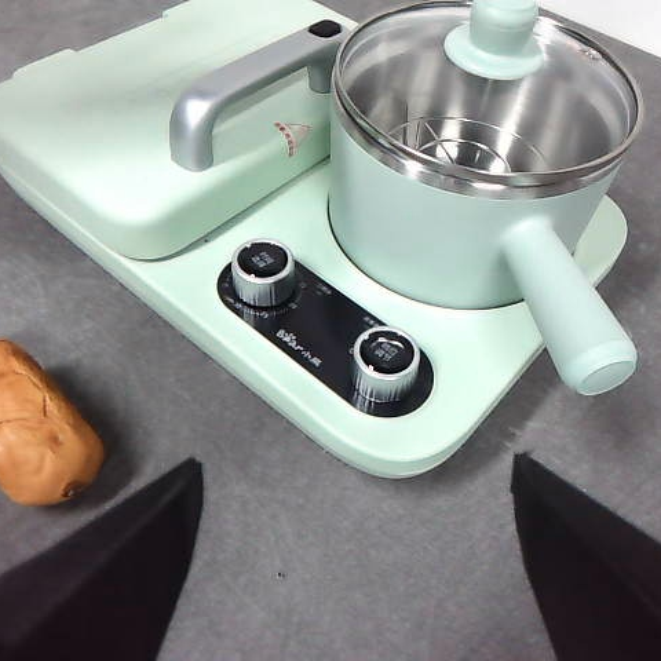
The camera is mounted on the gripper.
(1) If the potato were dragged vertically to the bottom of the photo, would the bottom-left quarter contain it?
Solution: yes
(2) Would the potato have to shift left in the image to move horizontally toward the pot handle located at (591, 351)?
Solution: no
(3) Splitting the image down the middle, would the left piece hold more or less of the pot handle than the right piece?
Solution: less
